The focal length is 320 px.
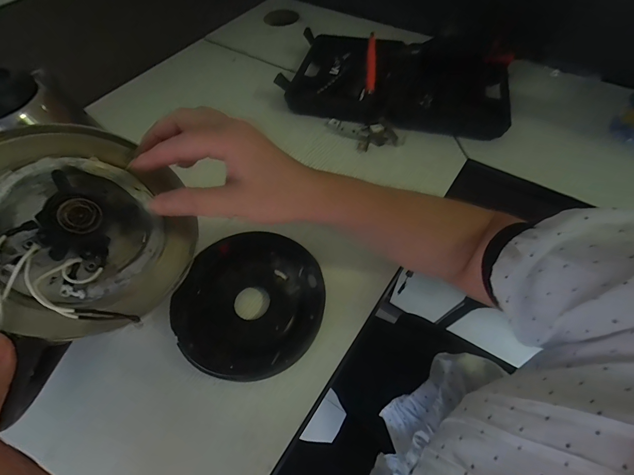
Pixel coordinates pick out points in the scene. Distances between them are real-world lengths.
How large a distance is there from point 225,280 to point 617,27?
653 millimetres

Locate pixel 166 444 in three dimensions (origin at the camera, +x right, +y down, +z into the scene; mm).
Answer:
(-133, 183, 282)

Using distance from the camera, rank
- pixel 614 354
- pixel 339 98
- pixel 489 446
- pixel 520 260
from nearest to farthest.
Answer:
1. pixel 614 354
2. pixel 489 446
3. pixel 520 260
4. pixel 339 98

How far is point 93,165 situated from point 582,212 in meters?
0.37

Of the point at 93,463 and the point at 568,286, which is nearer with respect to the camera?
the point at 568,286

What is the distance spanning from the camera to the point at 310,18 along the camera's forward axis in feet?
2.37

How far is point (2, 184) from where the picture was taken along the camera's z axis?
0.679 ft

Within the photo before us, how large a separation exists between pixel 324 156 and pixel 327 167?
0.02 meters

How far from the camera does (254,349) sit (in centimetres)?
31.9

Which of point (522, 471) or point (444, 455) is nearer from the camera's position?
point (522, 471)

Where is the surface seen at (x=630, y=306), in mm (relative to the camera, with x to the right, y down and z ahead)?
(186, 41, 190)

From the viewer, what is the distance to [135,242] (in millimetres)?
244

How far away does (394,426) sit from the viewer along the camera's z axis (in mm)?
469

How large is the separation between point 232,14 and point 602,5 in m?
0.74

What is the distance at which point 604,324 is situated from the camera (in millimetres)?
203

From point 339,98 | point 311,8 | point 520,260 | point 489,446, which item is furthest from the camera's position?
point 311,8

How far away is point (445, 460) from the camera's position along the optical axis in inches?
9.49

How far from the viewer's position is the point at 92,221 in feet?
0.69

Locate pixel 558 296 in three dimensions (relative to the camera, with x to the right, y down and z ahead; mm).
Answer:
(183, 45, 241)

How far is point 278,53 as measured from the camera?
591 millimetres

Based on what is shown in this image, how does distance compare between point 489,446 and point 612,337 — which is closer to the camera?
point 612,337

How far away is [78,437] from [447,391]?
0.41m

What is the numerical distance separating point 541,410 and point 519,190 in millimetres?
320
